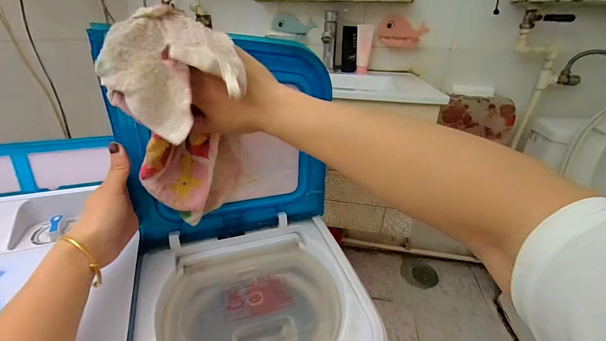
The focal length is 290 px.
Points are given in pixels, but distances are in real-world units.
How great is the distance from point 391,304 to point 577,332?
1081 millimetres

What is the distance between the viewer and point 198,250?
425 mm

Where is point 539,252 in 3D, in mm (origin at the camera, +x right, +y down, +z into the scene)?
(126, 44, 154)

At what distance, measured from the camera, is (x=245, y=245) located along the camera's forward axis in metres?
0.458

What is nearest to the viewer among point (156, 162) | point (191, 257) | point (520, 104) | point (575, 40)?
point (156, 162)

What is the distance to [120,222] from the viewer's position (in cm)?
32.5

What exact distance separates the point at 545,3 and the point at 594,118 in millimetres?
327

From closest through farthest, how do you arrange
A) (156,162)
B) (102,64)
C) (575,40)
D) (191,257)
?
(102,64)
(156,162)
(191,257)
(575,40)

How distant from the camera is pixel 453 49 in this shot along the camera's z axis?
37.39 inches

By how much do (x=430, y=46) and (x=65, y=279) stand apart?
1090mm

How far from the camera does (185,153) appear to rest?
0.358 meters

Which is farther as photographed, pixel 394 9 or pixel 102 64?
pixel 394 9

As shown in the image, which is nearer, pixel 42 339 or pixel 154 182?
pixel 42 339

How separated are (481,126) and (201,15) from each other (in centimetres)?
101.8

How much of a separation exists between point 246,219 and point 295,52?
257mm

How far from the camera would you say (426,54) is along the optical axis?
99.0 centimetres

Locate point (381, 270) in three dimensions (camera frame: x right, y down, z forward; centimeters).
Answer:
(33.6, 43.3, 124.2)

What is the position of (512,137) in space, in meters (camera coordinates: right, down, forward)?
(0.716, -0.111, 0.987)

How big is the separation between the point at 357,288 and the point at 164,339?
233mm

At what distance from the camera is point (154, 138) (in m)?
0.299

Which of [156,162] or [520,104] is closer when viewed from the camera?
[156,162]

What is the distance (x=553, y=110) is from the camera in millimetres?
913

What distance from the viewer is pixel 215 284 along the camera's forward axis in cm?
43.2
